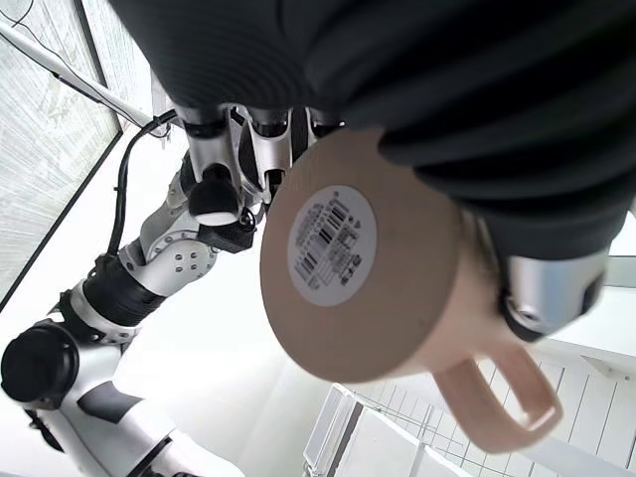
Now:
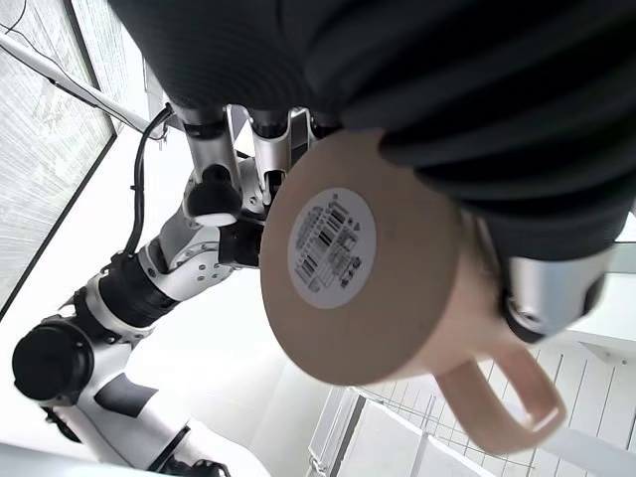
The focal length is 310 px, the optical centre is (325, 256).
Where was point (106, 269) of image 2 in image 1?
[93, 273]
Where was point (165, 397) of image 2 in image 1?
[151, 404]
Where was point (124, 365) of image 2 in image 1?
[112, 372]
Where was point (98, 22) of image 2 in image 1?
[108, 19]
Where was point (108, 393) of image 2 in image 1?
[92, 398]
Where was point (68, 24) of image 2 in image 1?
[76, 20]
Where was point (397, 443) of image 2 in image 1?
[392, 453]
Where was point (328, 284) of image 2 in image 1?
moved
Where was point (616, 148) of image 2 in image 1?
on the gripper
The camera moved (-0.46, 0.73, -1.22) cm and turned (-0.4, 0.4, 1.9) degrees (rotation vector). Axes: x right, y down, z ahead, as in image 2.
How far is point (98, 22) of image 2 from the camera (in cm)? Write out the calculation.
In image 1: (108, 19)
Lens distortion: small
Without the rotation = (108, 19) rotated by (0.4, -0.4, -1.9) degrees = (96, 22)
Parallax in x = 96 - 98 = -2 px, too small to triangulate
Depth ~ 137.0 cm
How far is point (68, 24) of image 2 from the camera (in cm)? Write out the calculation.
In image 1: (76, 20)
Lens distortion: small
Without the rotation = (76, 20) rotated by (0.4, -0.4, -1.9) degrees = (63, 24)
Parallax in x = 63 - 68 = -5 px, too small to triangulate
Depth ~ 118.8 cm
